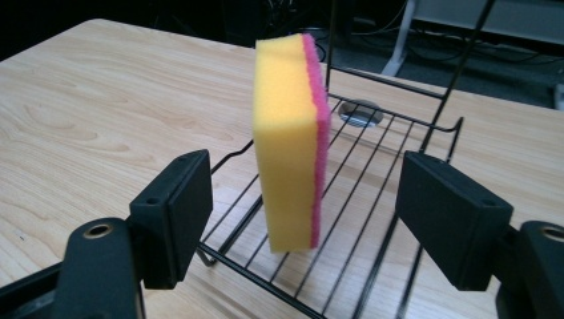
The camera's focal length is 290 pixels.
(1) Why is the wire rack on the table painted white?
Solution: The wire rack is black, not white.
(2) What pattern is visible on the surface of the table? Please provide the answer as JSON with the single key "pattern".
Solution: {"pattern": "wood grain"}
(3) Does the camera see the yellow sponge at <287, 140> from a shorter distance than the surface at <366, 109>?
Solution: yes
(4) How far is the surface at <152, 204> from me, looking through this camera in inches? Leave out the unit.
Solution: 2.7
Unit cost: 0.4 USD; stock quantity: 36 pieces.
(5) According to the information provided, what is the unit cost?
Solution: The unit cost is 0.4 USD.
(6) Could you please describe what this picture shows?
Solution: The picture shows a two-coloured sponge standing upright on a wire rack on a table, positioned between the two dark fingers of a gripper.
